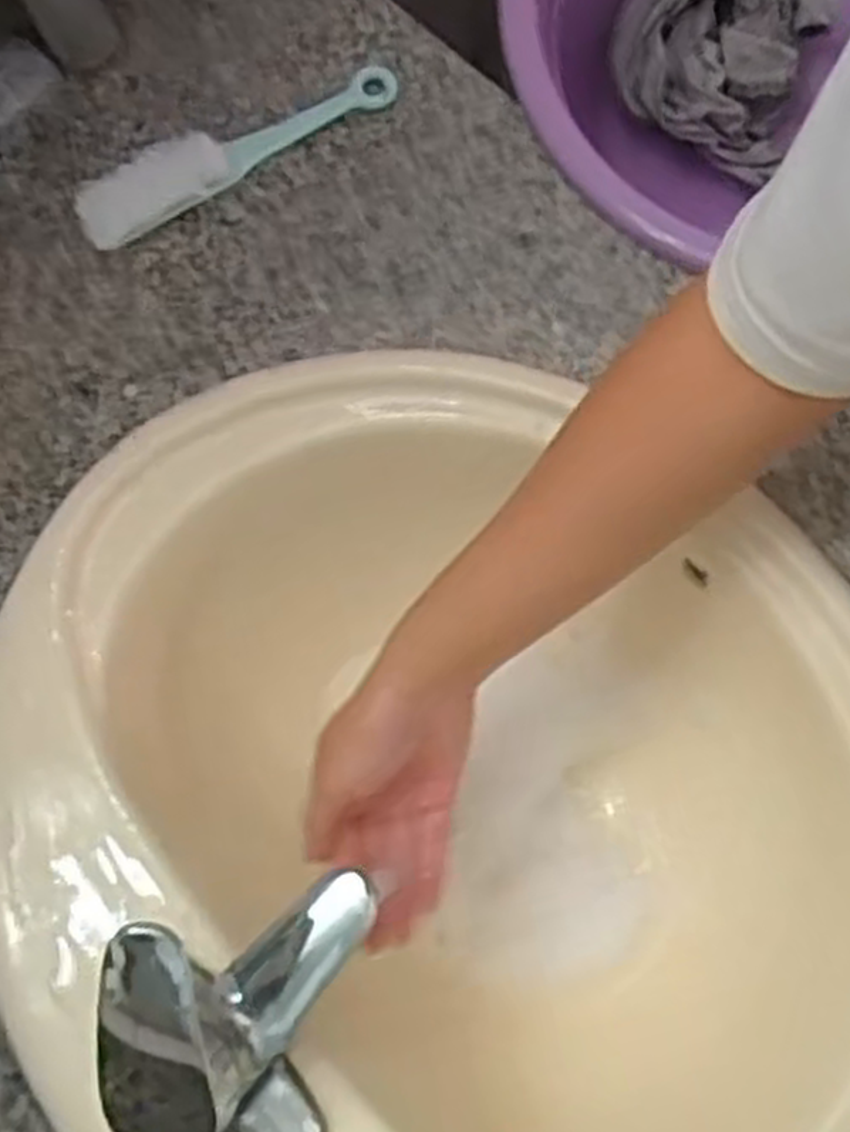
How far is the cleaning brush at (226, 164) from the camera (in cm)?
65.9
